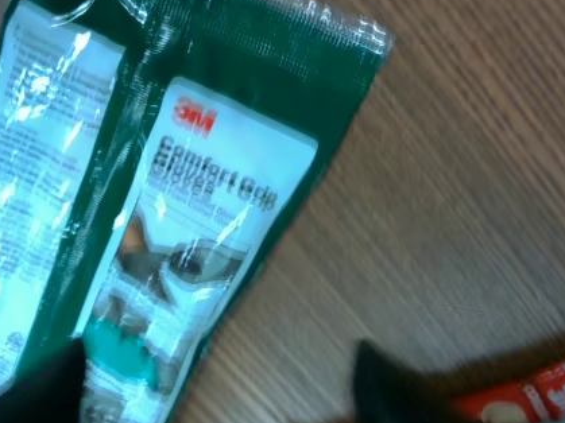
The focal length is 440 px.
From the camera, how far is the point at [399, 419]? Around 7 centimetres.
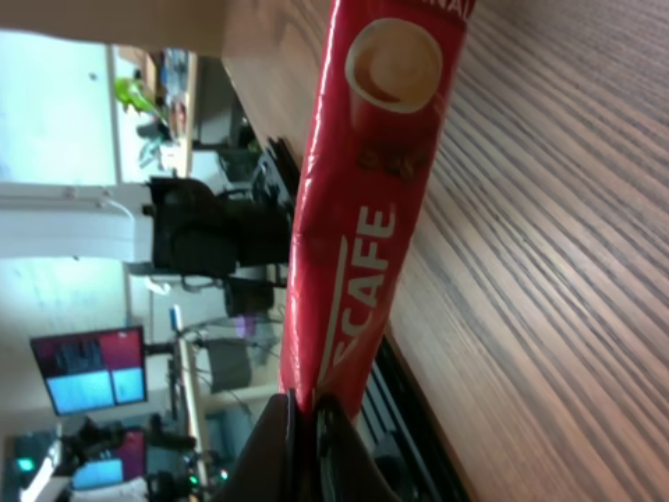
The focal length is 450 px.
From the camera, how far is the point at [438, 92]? Around 8 centimetres.
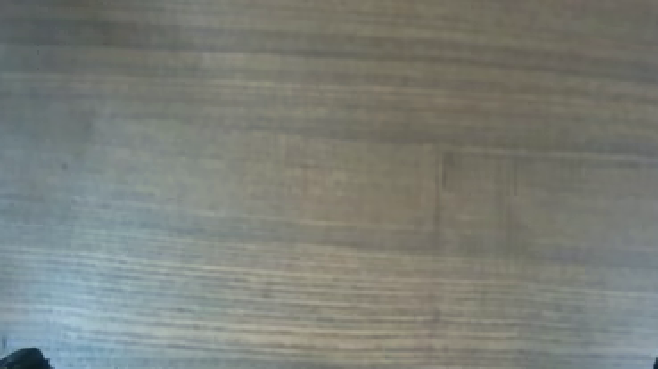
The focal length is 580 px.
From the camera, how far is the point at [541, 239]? Around 27 centimetres.
